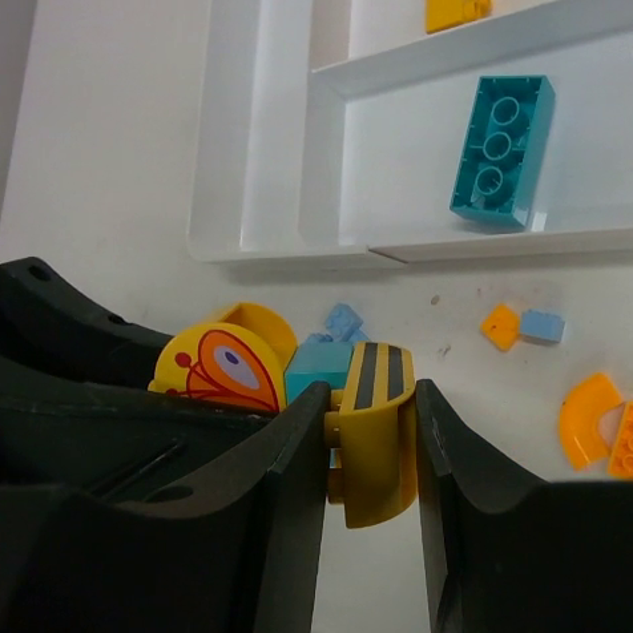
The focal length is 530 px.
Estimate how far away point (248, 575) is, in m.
0.061
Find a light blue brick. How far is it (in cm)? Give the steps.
Location: (323, 359)
Edge pixels: (284, 373), (348, 368)
Size in the image = √((348 - 284)² + (373 - 368)²) = 64 px
True size ≈ 2.0 cm
Distance = focal length · true size / size in the image = 530 · 2.0 / 64 = 16.6 cm
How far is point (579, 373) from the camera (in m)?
0.235
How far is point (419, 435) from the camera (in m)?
0.113
